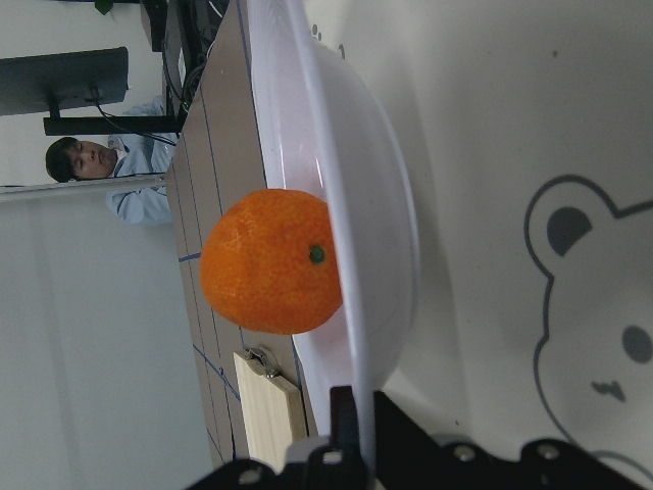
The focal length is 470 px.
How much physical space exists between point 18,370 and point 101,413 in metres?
0.39

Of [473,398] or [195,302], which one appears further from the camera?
[195,302]

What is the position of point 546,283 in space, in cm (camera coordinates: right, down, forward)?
(7.3, 1.3, 16.0)

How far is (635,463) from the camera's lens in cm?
13.9

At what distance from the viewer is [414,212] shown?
0.22 meters

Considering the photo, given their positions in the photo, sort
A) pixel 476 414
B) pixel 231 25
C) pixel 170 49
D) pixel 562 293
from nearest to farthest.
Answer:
pixel 562 293
pixel 476 414
pixel 231 25
pixel 170 49

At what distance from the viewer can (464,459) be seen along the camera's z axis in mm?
110

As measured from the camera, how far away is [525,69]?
0.15 metres

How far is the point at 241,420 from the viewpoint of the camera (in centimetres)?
77.0

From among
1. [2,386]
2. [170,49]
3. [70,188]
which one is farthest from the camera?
[2,386]

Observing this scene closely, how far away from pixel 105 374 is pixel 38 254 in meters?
0.59

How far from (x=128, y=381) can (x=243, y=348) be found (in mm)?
1740

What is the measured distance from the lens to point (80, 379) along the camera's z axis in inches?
81.44

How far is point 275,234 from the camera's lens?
0.485 feet

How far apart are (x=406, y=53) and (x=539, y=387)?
0.15 m

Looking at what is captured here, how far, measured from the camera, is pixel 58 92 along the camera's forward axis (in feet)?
3.27

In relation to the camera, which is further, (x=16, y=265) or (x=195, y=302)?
(x=16, y=265)

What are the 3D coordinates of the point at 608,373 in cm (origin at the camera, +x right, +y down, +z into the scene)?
(8.5, 3.9, 14.3)

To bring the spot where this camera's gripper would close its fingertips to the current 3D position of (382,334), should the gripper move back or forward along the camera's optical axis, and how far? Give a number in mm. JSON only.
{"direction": "back", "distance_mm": 32}

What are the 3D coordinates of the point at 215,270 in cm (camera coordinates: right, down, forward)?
(-3.6, 0.8, 15.3)

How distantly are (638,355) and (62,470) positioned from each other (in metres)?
2.46

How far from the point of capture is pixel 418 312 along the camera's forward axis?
0.23 meters

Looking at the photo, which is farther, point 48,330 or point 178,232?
point 48,330

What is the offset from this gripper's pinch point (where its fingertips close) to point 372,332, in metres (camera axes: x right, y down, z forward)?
(-0.001, -0.036, -0.042)

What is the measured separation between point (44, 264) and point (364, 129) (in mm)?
2265

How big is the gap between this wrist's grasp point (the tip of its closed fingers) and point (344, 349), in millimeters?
46

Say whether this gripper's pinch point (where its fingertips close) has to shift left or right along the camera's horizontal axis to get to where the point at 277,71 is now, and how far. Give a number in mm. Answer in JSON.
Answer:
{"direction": "left", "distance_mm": 33}
